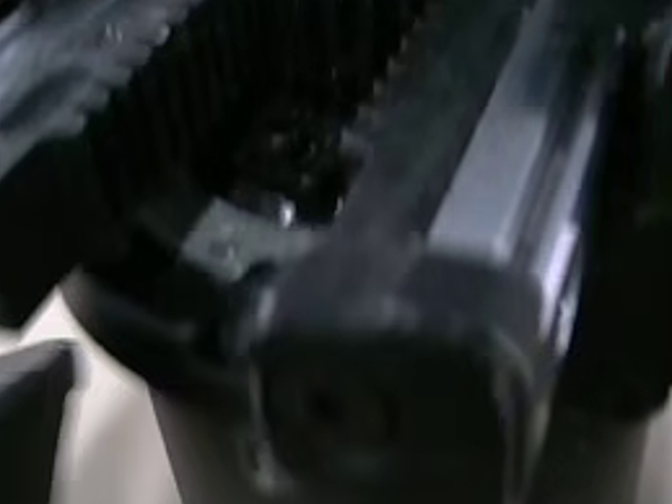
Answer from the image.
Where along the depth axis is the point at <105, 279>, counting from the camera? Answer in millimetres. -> 67 millimeters
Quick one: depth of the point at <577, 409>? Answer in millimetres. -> 75 millimeters
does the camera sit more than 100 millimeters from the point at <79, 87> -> No
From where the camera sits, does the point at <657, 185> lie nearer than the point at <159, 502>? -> Yes
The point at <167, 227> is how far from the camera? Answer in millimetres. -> 67 millimeters
